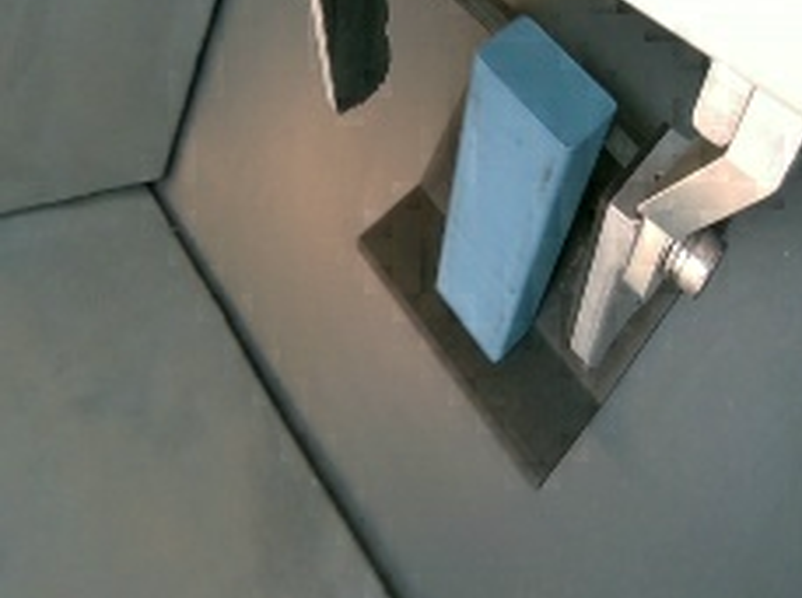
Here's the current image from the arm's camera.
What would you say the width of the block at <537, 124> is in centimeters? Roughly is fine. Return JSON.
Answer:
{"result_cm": 4}
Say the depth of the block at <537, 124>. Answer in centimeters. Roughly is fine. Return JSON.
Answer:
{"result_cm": 16}
